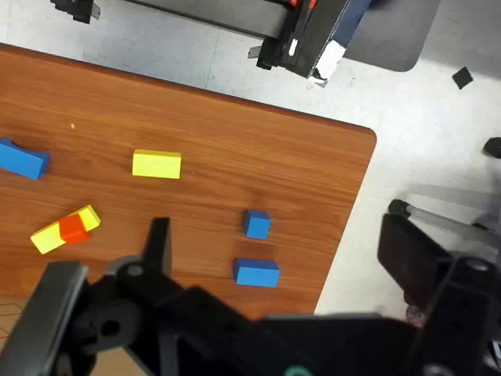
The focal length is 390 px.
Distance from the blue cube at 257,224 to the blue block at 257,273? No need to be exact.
3 in
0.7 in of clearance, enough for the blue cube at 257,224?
nope
